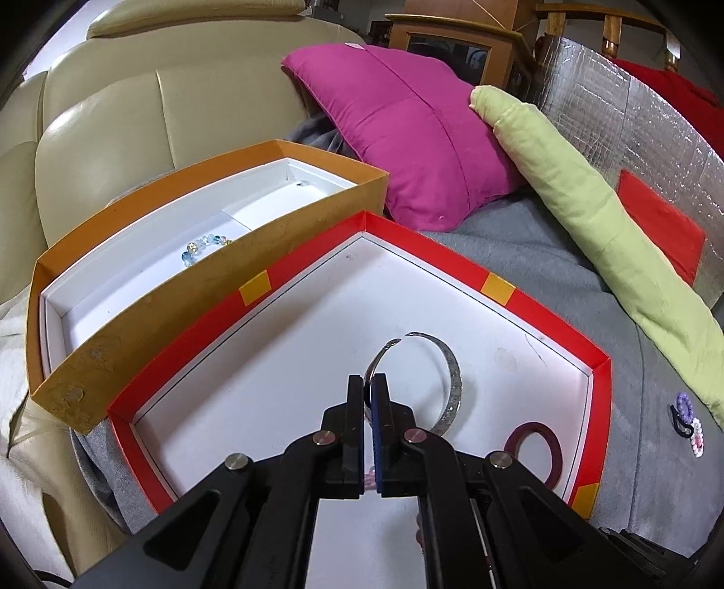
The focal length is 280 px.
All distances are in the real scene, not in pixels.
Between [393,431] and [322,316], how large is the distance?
0.416 feet

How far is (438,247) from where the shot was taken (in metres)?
0.223

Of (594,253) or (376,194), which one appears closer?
(376,194)

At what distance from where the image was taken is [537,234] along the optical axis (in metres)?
0.353

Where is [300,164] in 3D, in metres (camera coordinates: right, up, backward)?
(-0.076, 0.183, -0.307)

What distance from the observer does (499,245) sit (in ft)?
0.930

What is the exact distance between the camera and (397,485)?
0.066 meters

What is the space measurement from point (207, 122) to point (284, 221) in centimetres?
27.7

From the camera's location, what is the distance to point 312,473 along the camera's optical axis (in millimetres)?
65

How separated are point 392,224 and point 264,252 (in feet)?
0.376

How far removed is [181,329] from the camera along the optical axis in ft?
0.510

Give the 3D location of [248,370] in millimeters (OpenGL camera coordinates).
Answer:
(-73, -38, -167)

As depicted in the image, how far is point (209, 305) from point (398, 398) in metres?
0.137

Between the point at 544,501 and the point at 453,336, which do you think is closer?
the point at 544,501

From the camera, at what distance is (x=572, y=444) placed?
0.463 feet

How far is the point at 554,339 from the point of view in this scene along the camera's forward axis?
194 millimetres

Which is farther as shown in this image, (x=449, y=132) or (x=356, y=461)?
(x=449, y=132)

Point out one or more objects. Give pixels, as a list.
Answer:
- silver bangle (446, 385)
- red tray (597, 408)
